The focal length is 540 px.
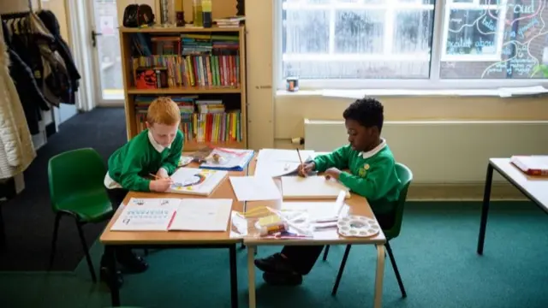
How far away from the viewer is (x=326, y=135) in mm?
3854

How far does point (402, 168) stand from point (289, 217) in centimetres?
78

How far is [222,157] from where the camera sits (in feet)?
9.44

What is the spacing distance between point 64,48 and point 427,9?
3.40 metres

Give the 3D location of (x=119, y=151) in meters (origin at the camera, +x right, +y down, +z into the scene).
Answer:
(-0.76, -0.01, 2.66)

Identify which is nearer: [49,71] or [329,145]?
[329,145]

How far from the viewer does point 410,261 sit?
3.18 m

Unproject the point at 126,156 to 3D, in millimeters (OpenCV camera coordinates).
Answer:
(-696, 14, 2547)

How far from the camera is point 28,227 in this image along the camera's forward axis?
3.67 meters

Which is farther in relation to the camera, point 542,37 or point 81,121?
point 81,121

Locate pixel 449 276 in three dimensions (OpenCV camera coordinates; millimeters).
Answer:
(982, 686, 3020)

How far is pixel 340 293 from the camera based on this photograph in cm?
285

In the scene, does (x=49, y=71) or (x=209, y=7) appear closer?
(x=209, y=7)

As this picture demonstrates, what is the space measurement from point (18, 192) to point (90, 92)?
301 cm

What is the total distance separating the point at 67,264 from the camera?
315 cm

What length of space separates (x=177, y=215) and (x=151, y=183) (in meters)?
0.30

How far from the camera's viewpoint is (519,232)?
3.55 meters

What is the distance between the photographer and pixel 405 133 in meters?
3.86

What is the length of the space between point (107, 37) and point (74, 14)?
517 millimetres

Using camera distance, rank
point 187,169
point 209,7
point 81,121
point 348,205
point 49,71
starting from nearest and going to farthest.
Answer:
point 348,205 < point 187,169 < point 209,7 < point 49,71 < point 81,121

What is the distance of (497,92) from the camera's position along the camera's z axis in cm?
397

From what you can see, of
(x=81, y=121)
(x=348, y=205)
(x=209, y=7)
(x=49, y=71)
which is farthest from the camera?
(x=81, y=121)

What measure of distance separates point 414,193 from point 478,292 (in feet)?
4.28
